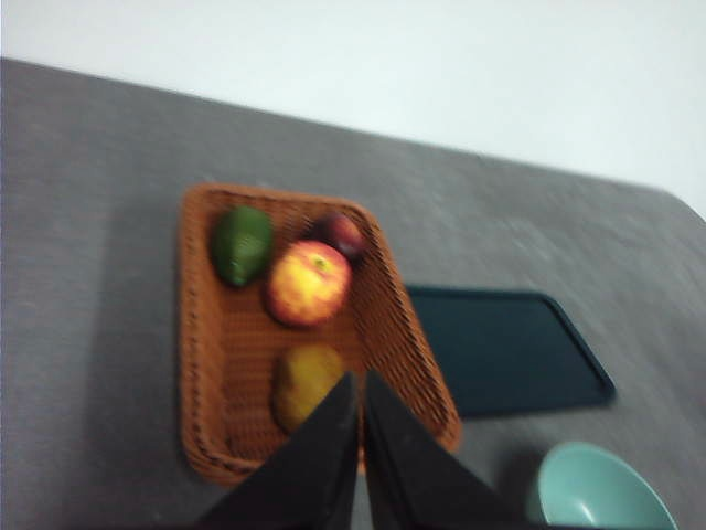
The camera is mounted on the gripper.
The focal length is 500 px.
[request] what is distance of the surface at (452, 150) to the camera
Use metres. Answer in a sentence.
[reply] The camera is separated from the surface at (452, 150) by 0.888 m.
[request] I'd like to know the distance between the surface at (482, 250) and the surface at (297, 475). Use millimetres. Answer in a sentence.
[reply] The estimated distance from the surface at (297, 475) to the surface at (482, 250) is 633 mm.
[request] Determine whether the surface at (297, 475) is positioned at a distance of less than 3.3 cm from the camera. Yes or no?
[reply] No
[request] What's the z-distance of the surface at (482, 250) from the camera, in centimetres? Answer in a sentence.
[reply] The surface at (482, 250) is at a depth of 68.4 cm.
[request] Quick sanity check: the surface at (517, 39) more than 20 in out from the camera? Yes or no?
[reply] Yes
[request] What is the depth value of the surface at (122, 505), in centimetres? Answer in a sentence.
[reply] The z-distance from the camera to the surface at (122, 505) is 31.5 cm.
